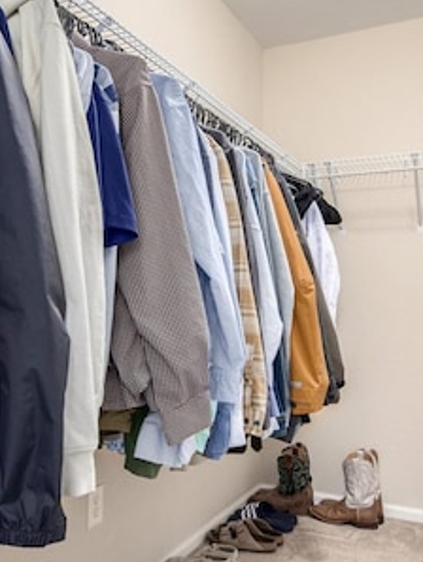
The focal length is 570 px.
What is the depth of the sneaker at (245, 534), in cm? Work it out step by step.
Edges: (210, 531), (283, 542)
Real size parallel to the image plane ~ 31.0 cm
Apparent size = sqrt((283 - 210)**2 + (542 - 531)**2) = 74 px
Distance from the camera = focal length * real size / apparent size = 570 * 31.0 / 74 = 238.8 cm
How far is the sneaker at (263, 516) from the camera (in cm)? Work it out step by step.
Edges: (238, 509), (297, 524)
Real size parallel to the image plane ~ 28.4 cm
Apparent size = sqrt((297 - 238)**2 + (524 - 509)**2) = 61 px
Distance from the camera = focal length * real size / apparent size = 570 * 28.4 / 61 = 265.4 cm
